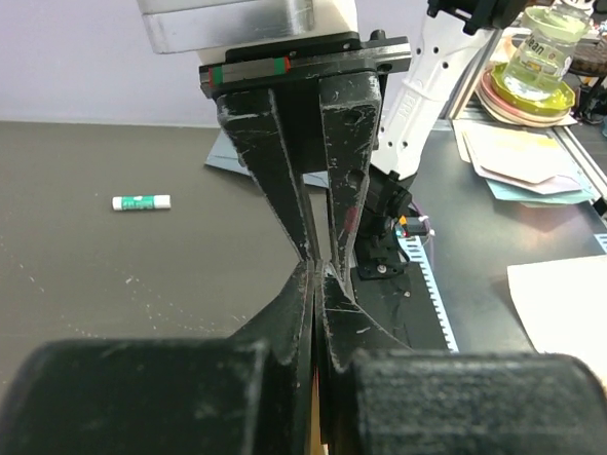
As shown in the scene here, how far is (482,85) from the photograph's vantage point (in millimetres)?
910

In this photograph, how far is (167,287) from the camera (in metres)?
0.55

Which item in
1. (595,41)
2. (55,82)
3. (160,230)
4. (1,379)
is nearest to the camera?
(1,379)

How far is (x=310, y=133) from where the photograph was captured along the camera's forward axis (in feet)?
0.54

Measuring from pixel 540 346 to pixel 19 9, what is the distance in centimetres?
93.0

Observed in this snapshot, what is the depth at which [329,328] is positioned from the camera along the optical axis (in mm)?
85

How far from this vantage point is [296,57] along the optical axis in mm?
145

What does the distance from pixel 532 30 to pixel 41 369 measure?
3.258 feet

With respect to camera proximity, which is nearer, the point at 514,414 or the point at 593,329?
the point at 514,414

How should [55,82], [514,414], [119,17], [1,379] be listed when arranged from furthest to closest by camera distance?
[55,82], [119,17], [1,379], [514,414]

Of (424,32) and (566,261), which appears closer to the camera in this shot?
(424,32)

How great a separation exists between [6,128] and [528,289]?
89.9cm

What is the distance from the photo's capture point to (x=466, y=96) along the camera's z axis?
0.83 m

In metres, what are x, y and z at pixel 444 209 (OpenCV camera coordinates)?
(0.249, -0.033, 0.704)

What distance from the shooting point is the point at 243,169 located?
69.8cm

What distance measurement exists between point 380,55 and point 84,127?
721 mm

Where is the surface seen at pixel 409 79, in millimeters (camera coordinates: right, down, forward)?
(124, -173, 463)

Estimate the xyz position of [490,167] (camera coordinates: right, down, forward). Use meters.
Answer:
(0.362, -0.115, 0.764)

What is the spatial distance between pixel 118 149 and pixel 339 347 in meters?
0.72

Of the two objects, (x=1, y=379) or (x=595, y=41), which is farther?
(x=595, y=41)

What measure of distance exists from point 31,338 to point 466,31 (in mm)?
605

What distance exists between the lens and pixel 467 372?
1.27 inches

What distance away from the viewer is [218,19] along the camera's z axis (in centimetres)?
10.4
